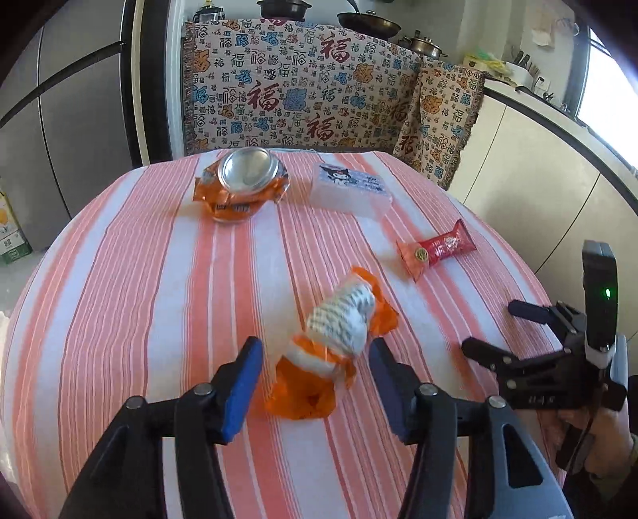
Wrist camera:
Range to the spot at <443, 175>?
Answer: About 31.5 in
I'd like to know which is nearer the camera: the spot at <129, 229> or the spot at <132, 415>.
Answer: The spot at <132, 415>
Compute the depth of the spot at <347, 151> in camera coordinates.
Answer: About 36.4 in
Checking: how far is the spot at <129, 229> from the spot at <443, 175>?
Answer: About 38.7 in
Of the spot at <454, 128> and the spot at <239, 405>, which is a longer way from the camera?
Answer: The spot at <454, 128>
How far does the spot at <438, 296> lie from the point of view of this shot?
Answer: About 7.4 in
